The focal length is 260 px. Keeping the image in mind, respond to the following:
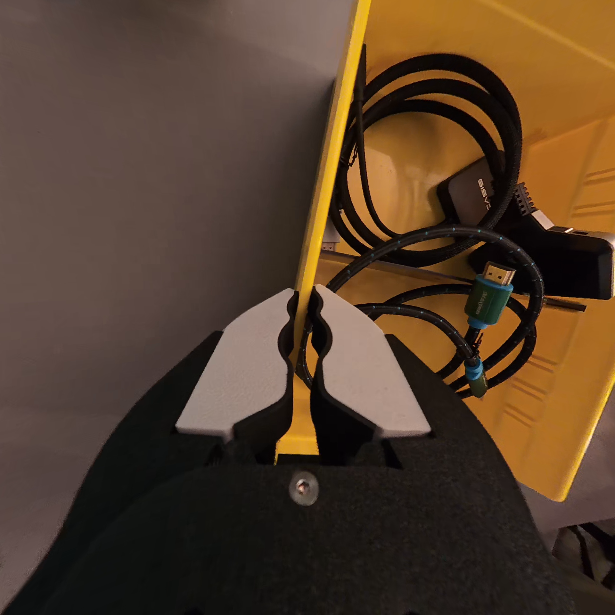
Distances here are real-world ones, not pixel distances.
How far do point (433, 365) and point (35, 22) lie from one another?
38.7cm

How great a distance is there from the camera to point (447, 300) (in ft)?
0.79

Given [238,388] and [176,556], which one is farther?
[238,388]

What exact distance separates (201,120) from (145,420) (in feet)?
0.66

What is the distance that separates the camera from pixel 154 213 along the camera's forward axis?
18.9cm

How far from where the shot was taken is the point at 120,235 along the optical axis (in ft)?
0.61

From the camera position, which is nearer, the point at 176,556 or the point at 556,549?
the point at 176,556

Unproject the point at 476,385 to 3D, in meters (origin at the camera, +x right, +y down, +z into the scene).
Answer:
(0.120, 0.055, 0.183)

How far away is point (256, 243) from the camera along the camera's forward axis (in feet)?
0.68

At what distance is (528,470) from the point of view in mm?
206

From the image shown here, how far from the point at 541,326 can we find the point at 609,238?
78mm

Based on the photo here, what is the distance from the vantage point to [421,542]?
1.69 inches

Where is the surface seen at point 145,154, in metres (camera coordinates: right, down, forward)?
(-0.113, -0.107, 0.180)

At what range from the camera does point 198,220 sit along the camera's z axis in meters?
0.20

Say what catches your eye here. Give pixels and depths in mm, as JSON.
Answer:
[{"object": "yellow bin", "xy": [328, 185], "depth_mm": 115}, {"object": "dark switch", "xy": [466, 192], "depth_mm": 213}, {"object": "blue-ended plug", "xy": [489, 292], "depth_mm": 165}, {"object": "grey worktop", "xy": [150, 166], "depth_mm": 182}]

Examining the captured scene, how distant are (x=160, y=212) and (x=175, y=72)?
0.304 ft

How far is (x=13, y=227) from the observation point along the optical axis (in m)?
0.17
